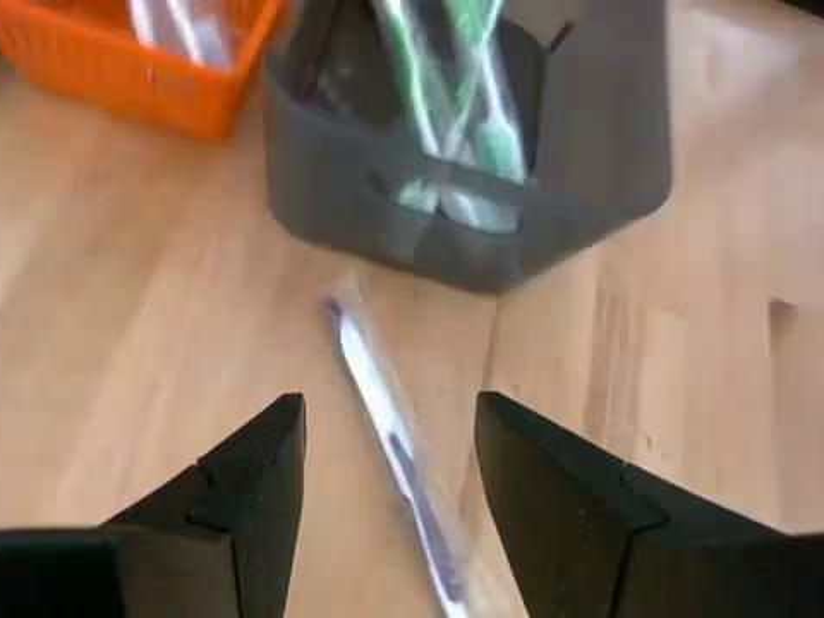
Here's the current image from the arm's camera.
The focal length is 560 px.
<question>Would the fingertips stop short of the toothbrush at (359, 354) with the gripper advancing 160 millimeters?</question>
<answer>No.</answer>
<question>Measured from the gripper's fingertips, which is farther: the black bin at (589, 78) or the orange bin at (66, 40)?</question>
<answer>black bin</answer>
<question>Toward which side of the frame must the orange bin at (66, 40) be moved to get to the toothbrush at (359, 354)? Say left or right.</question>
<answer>right</answer>
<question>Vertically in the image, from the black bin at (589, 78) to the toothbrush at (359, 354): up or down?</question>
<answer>down</answer>
